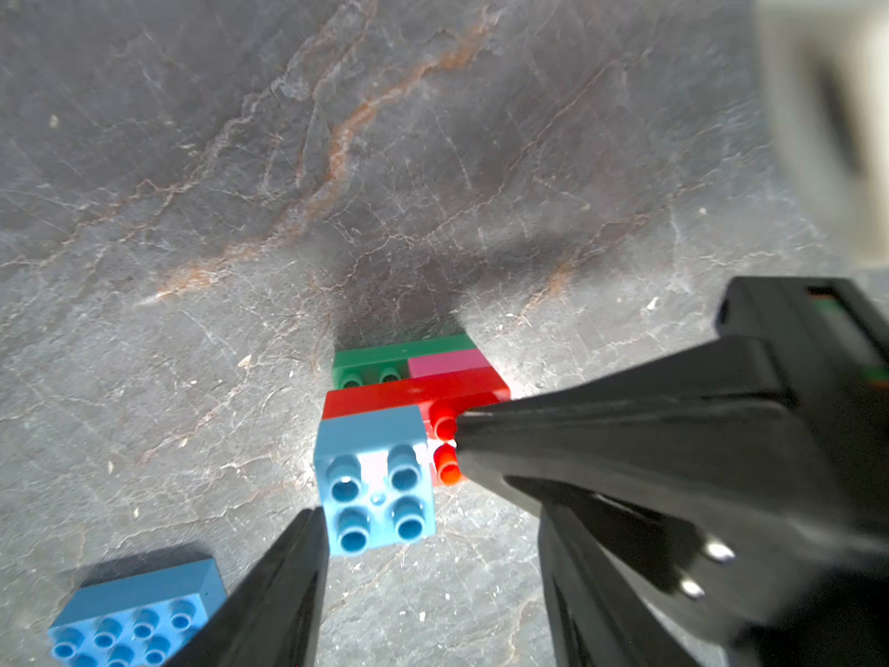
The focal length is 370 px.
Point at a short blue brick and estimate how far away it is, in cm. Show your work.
Location: (372, 459)
Edge pixels: (319, 490), (431, 471)
Size in the image = √((431 − 319)² + (490 − 471)²) = 114 px
True size ≈ 3.1 cm
Depth = focal length × true size / size in the image = 370 × 3.1 / 114 = 10.1 cm
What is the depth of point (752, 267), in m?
0.198
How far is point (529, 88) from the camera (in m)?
0.157
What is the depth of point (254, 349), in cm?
16.6
